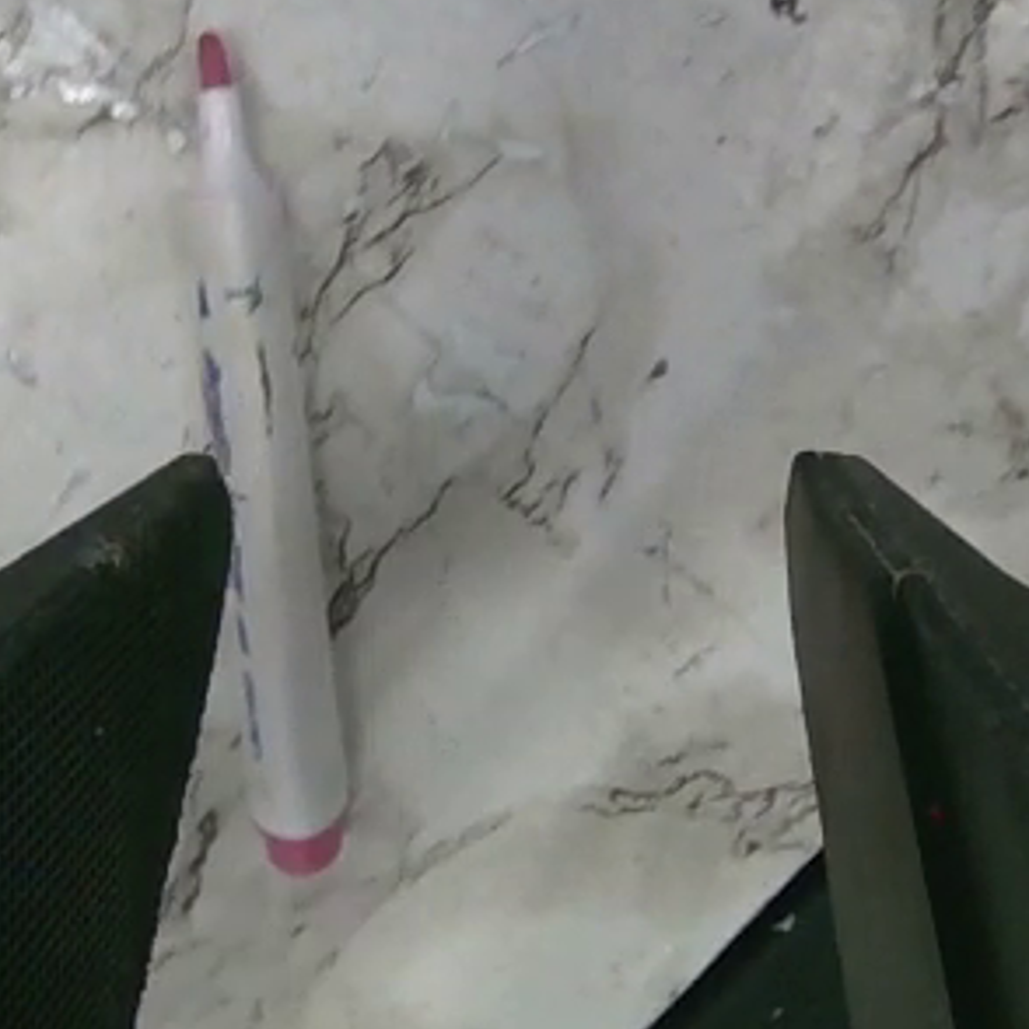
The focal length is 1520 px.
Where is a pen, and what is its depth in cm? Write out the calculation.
Pixel: (243, 229)
Edges: (214, 32), (308, 873)
Apparent size = √((308 - 214)² + (873 - 32)²) = 846 px
Physical size ≈ 11.2 cm
Depth = focal length · physical size / apparent size = 1520 · 11.2 / 846 = 20.1 cm
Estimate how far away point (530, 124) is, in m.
0.206
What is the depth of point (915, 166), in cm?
21.5
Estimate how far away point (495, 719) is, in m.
0.215
